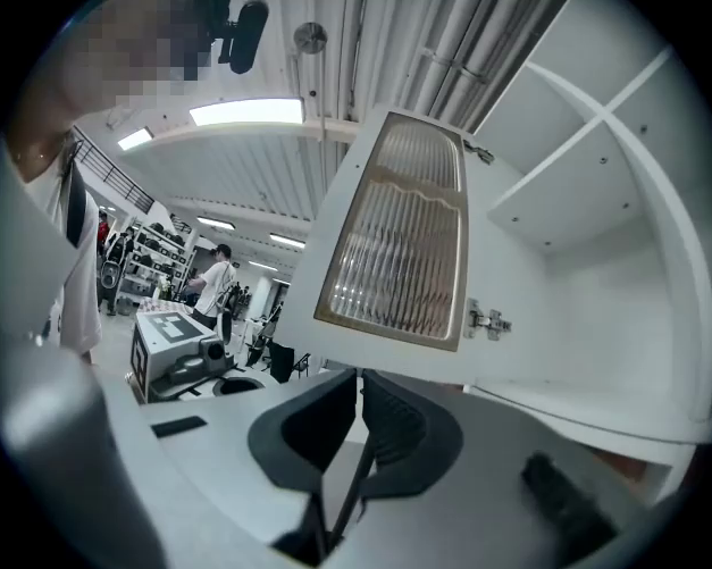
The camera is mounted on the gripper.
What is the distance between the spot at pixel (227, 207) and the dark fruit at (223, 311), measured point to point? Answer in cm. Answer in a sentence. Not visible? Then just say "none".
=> none
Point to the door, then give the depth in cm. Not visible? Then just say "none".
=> (402, 241), 26 centimeters
